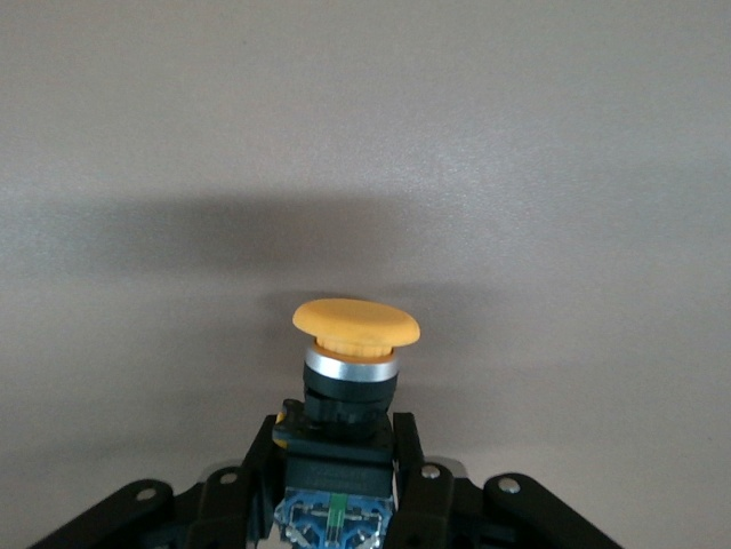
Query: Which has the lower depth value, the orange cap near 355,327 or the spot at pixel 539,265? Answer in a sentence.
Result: Of the spot at pixel 539,265 and the orange cap near 355,327, the one nearer the lens is the orange cap near 355,327.
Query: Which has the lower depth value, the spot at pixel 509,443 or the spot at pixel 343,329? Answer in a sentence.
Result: Of the spot at pixel 343,329 and the spot at pixel 509,443, the one nearer the lens is the spot at pixel 343,329.
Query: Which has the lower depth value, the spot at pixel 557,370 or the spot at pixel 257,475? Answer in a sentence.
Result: Of the spot at pixel 257,475 and the spot at pixel 557,370, the one nearer the lens is the spot at pixel 257,475.
